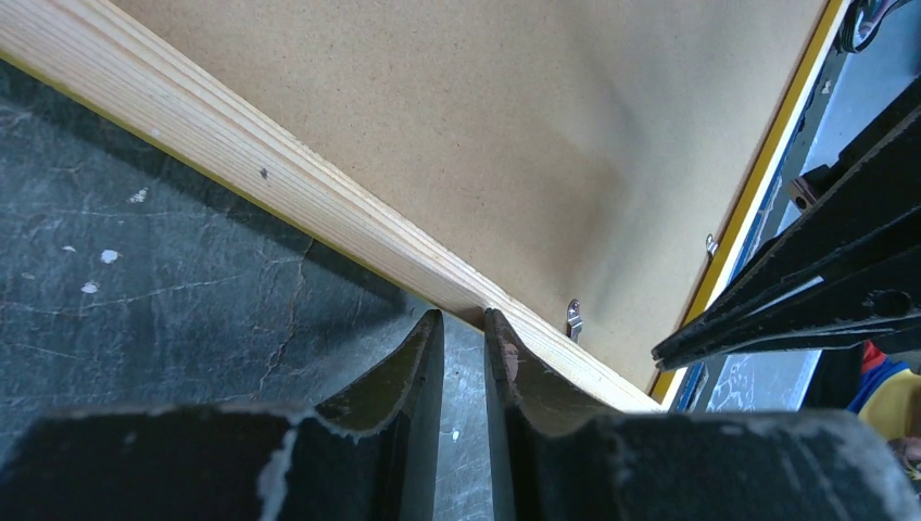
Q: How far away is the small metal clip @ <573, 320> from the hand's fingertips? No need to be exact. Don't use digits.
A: seven centimetres
